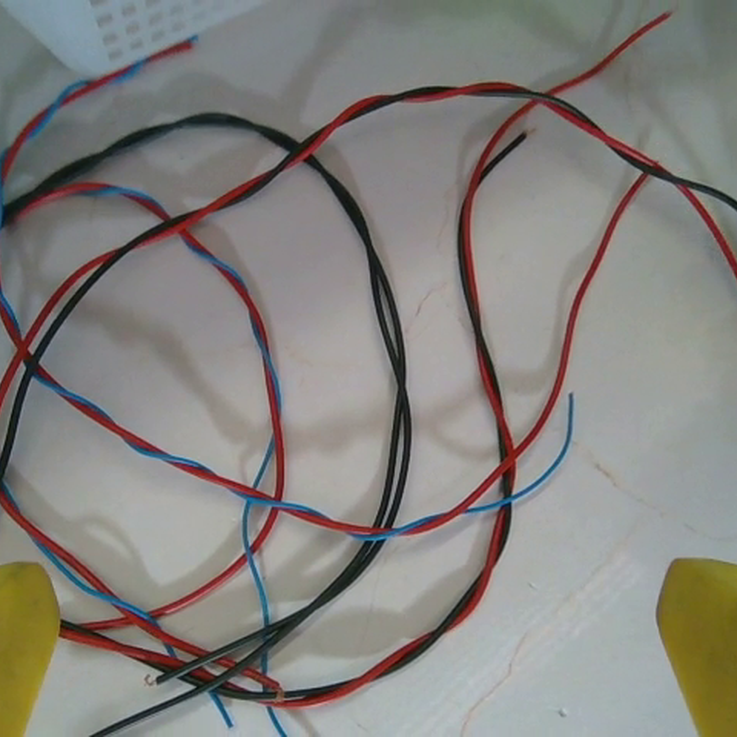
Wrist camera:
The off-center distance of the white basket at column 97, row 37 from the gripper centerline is 10.6 cm left.
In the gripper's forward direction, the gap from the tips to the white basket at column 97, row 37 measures 21.1 cm.
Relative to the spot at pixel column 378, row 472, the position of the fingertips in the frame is lower.
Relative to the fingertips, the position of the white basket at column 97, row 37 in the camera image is higher.
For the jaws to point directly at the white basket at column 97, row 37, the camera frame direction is up.
